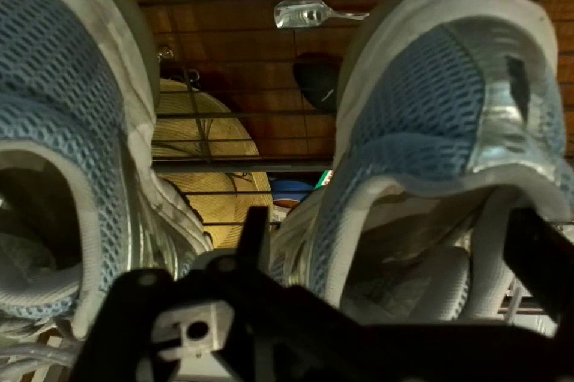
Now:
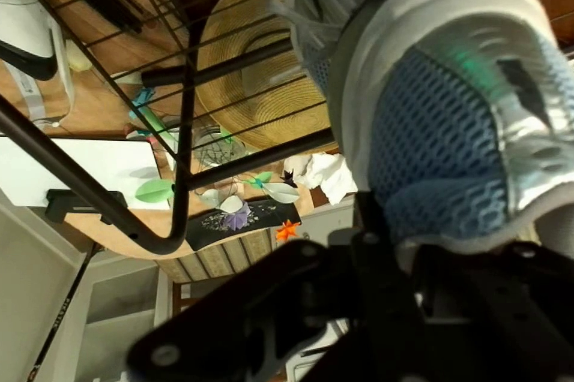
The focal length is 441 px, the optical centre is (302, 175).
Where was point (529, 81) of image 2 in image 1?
moved
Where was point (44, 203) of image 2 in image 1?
out of view
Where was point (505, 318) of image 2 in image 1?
on the gripper
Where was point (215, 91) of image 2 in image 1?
hidden
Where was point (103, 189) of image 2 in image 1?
out of view
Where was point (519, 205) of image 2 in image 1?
moved
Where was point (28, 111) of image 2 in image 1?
out of view
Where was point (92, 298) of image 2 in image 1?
out of view
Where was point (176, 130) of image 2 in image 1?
hidden
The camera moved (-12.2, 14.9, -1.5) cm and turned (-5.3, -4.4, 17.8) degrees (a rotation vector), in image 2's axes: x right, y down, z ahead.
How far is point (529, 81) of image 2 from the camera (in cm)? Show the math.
Match in image 1: it moved, so can't triangulate
Depth ~ 12.2 cm
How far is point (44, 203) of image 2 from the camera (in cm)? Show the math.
Match in image 1: out of view, so can't triangulate
Depth ~ 86.3 cm
